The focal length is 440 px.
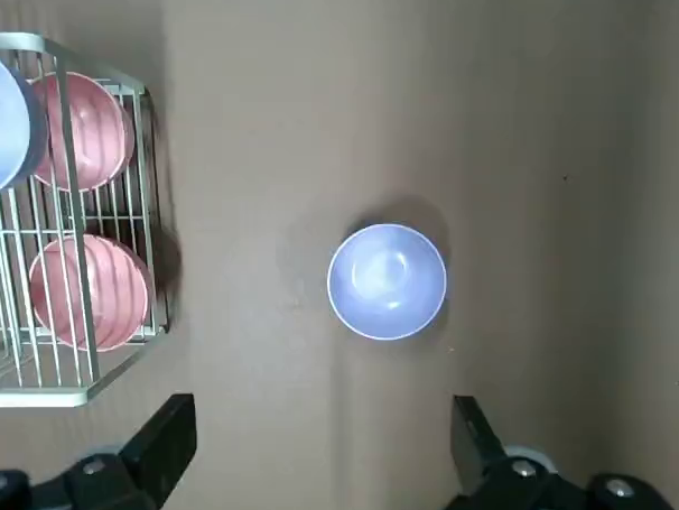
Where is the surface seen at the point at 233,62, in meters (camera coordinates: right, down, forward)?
(-0.122, -0.222, 0.504)

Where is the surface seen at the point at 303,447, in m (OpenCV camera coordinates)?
(-0.049, 0.260, 0.582)

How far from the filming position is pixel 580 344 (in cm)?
54.5

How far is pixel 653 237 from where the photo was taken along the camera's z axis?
0.520 m

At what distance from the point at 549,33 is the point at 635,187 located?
209mm

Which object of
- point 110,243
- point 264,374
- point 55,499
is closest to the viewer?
point 55,499

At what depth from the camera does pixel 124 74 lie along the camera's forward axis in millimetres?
467

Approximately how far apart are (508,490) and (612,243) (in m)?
0.534

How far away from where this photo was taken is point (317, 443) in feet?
1.904

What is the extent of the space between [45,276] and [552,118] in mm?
578

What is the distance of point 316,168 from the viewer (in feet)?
1.707

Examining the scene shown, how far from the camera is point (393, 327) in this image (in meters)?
0.510

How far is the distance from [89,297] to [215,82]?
275mm

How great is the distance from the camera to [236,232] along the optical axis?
1.761 ft

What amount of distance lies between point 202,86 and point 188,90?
16 mm

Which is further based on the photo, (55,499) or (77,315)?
(77,315)

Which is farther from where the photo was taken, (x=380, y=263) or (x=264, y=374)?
(x=264, y=374)

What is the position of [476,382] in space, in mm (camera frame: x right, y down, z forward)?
(179, 167, 558)

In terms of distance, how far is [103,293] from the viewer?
0.514m

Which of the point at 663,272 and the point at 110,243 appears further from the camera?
the point at 663,272

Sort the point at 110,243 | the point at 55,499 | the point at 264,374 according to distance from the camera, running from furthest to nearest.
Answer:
the point at 264,374, the point at 110,243, the point at 55,499

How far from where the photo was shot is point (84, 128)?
481 mm

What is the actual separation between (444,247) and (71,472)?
1.565 feet
